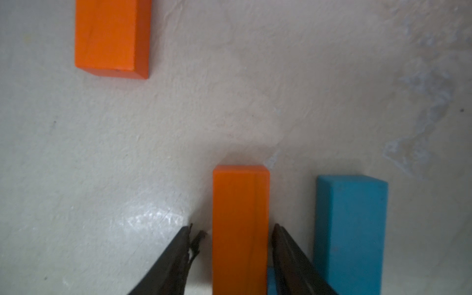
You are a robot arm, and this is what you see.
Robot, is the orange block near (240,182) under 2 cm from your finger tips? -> No
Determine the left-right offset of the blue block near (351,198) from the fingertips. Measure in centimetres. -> Right 5.9 cm
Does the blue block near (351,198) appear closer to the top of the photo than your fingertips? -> Yes
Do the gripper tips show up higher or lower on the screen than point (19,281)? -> Higher
